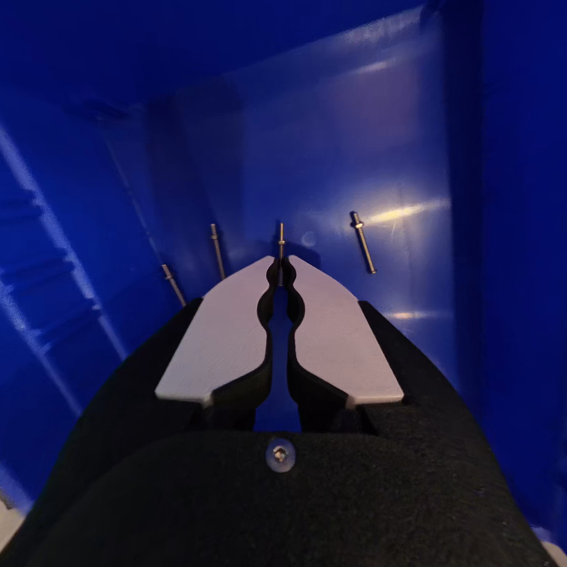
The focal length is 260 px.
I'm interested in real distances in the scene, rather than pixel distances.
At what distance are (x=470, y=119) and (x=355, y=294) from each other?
0.103 meters

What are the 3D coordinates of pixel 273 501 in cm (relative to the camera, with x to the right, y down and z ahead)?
(-0.2, 3.7, 4.5)

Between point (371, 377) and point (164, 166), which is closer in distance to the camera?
point (371, 377)

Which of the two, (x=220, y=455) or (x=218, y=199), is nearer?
(x=220, y=455)

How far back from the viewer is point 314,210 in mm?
140

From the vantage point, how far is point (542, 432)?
136 millimetres

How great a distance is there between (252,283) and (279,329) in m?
0.074

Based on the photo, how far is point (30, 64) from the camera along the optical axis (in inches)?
3.26

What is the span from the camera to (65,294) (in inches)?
4.09

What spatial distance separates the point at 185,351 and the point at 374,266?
113 mm

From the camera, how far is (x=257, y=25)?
93mm

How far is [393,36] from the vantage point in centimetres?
11.0

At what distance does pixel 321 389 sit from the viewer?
2.67 inches

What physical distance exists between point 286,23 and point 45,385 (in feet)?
0.531

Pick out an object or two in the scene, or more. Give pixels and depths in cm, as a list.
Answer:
- blue bin [358,134]: 12.5 cm

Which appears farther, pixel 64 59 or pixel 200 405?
pixel 64 59

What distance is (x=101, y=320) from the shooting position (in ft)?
0.383

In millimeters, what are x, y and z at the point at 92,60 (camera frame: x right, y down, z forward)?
(-67, -79, 89)
